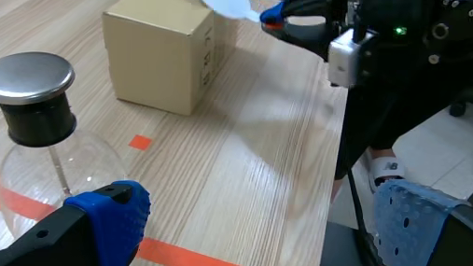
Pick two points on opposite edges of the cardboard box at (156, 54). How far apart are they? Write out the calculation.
Real size: about 13.9 cm
Opposite edges: (115, 89), (209, 10)
Size in pixels = sqrt((209 - 115)^2 + (89 - 10)^2) = 123 px
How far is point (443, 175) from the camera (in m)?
1.466
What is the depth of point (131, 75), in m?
0.402
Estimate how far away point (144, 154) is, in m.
0.382
